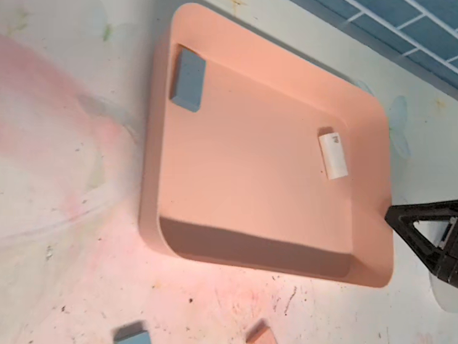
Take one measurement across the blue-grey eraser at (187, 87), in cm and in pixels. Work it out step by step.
Real size ~ 5.0 cm
Edges: (184, 108), (193, 52)
Size in pixels = sqrt((193 - 184)**2 + (108 - 52)**2) = 57 px
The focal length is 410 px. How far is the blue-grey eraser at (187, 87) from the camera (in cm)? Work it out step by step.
Distance = focal length * real size / size in pixels = 410 * 5.0 / 57 = 36.0 cm
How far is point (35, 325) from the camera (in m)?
0.264
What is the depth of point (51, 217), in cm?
27.9
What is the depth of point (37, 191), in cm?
27.6
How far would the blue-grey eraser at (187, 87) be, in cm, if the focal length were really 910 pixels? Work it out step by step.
Distance = focal length * real size / size in pixels = 910 * 5.0 / 57 = 79.8 cm
